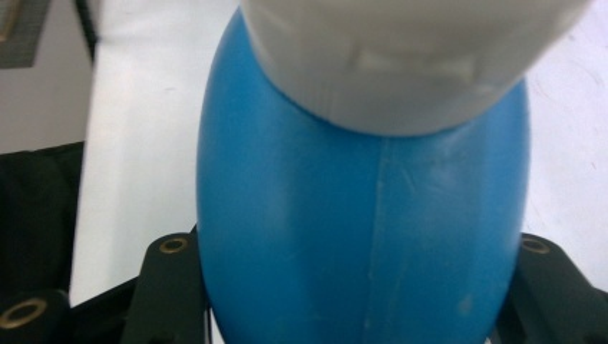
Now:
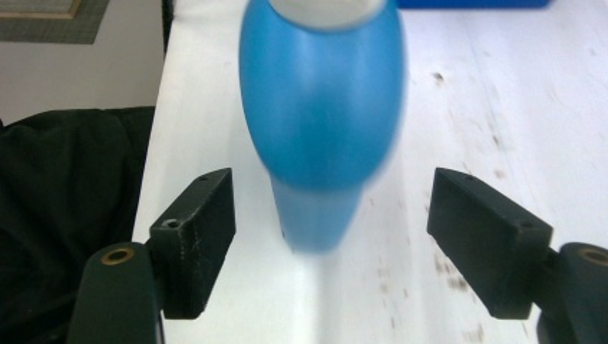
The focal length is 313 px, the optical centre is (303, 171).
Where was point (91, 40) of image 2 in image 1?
[29, 63]
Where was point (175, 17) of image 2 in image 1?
[101, 39]
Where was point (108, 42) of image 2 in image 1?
[49, 63]
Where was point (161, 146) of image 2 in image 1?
[97, 203]
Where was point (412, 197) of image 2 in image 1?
hidden
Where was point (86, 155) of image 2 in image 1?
[14, 212]
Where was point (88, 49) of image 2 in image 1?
[27, 73]
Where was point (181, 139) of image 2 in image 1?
[122, 191]
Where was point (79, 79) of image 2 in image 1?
[20, 107]
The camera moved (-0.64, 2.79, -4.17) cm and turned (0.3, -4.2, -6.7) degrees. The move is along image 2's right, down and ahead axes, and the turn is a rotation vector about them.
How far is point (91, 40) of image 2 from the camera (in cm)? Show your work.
In image 1: (29, 63)
Lens distortion: small
With the camera's turn undone = (29, 63) rotated by (-0.3, 4.2, 6.7) degrees = (81, 43)
Disparity in x = 81 - 91 = -10 px
Pixels from centre = 81 - 303 = -222 px
Depth = (focal length * move right - pixels from centre * move ahead) / disparity = (313 * (-0.64) - (-222) * (-4.17)) / (-10) = (-200.32 - 925.74) / (-10) = -1126.06 / (-10) = 112.6 cm
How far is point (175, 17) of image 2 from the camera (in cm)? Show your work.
In image 1: (101, 39)
Lens distortion: small
With the camera's turn undone = (101, 39) rotated by (-0.3, 4.2, 6.7) degrees = (148, 26)
Disparity in x = 148 - 175 = -27 px
Pixels from centre = 148 - 303 = -155 px
Depth = (focal length * move right - pixels from centre * move ahead) / disparity = (313 * (-0.64) - (-155) * (-4.17)) / (-27) = (-200.32 - 646.35) / (-27) = -846.67 / (-27) = 31.4 cm
